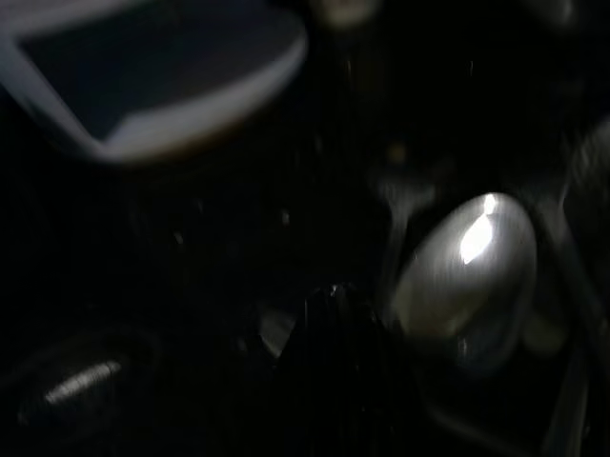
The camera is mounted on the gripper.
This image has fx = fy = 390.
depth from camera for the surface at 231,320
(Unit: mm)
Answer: Depth: 155 mm.
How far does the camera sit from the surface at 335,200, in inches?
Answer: Depth: 7.5 in.
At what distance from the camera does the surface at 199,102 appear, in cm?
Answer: Its depth is about 25.5 cm.
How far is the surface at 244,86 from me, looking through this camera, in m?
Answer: About 0.266 m.
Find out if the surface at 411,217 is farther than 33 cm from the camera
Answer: No
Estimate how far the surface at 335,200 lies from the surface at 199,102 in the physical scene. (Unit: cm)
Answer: I get 12.8 cm.
